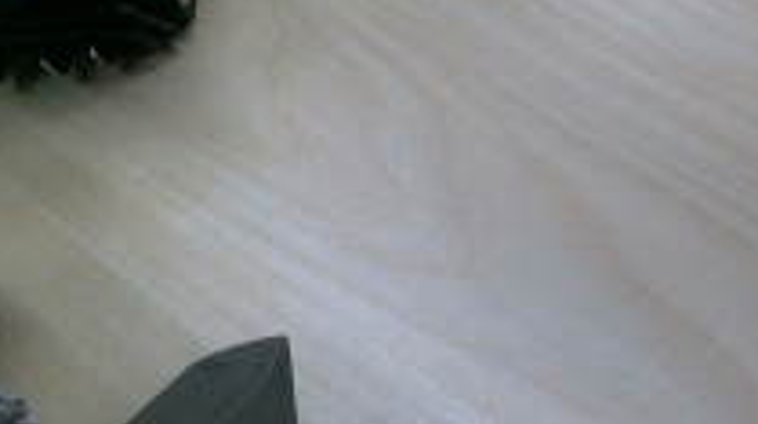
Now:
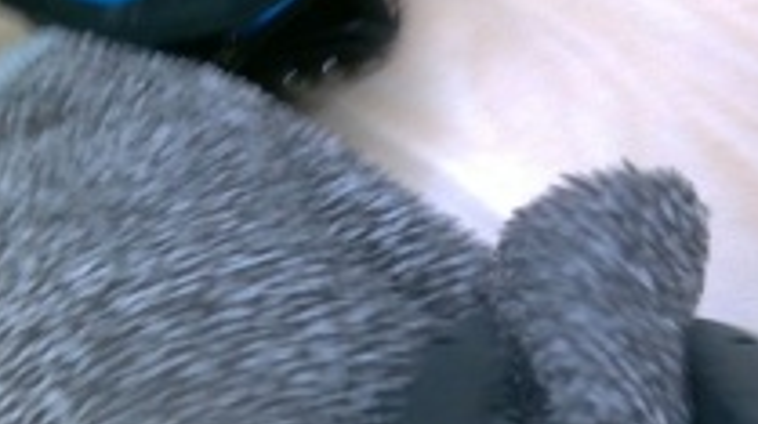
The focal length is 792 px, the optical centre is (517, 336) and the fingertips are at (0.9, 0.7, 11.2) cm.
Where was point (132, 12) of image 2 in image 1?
out of view
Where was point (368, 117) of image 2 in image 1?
[133, 124]
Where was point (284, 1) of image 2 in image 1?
out of view
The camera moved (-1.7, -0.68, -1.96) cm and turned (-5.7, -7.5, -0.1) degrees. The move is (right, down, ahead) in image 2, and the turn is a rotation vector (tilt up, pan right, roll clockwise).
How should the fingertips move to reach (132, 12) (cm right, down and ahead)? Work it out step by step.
In image 1: out of view, so can't triangulate
Depth by eye ≈ 12.5 cm
Right of the camera = (x - centre x) × depth / focal length = (132 - 517) × 12.5 / 792 = -6.1 cm
Down from the camera = (y - centre y) × depth / focal length = (12 - 336) × 12.5 / 792 = -5.1 cm
Offset = (right, down, depth) - fingertips = (-6.1, -5.1, 12.5) - (0.9, 0.7, 11.2) = (-7.0, -5.8, 1.3) cm
Would the fingertips close on that exact spot? no
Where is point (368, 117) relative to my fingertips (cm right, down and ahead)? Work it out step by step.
In image 1: (133, 124)
Lens distortion: small
With the camera's turn undone = (133, 124) rotated by (5.7, 7.5, 0.1) degrees = (245, 50)
Disparity in x = 245 - 368 = -123 px
Pixels from centre = 245 - 517 = -272 px
Depth = (focal length × move right - pixels from centre × move ahead) / disparity = (792 × (-1.7) - (-272) × (-1.96)) / (-123) = (-1346.4 - 533.12) / (-123) = -1879.52 / (-123) = 15.3 cm
Right of the camera = (x - centre x) × depth / focal length = (368 - 517) × 15.3 / 792 = -2.9 cm
Down from the camera = (y - centre y) × depth / focal length = (117 - 336) × 15.3 / 792 = -4.2 cm
Offset = (right, down, depth) - fingertips = (-2.9, -4.2, 15.3) - (0.9, 0.7, 11.2) = (-3.8, -4.9, 4.1) cm
Would the fingertips close on that exact spot? no
